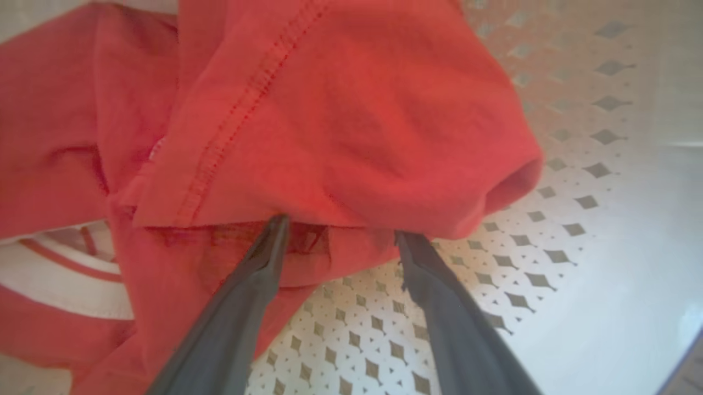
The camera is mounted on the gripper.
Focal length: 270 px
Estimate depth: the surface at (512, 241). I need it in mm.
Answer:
123 millimetres.
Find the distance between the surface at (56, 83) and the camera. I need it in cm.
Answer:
10.3 centimetres.
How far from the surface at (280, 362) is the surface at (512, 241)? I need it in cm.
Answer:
12.3 centimetres.
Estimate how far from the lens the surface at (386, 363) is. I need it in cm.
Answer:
11.4 centimetres.
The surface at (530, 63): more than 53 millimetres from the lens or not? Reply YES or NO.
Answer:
YES.
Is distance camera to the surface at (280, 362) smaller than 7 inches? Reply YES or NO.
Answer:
YES.
